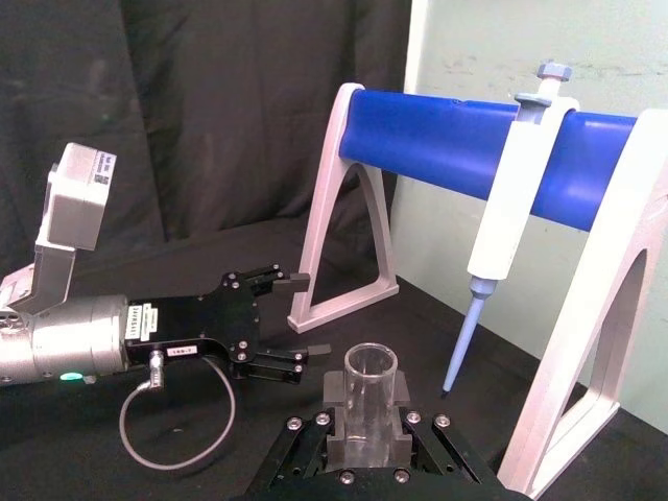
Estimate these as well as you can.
The distance between the lens and the surface at <292, 235> is 29.7 in.
The distance from the surface at <102, 65> to the surface at <638, 49> is 28.8 in.
The surface at <454, 207> and the surface at <350, 223> are 8.9 in apart.
The surface at <102, 65> appears at a camera distance of 22.5 in.
The distance between the lens and the surface at <638, 49> is 21.5 in.
The estimated depth of the surface at <350, 223> from the camera is 36.1 in.
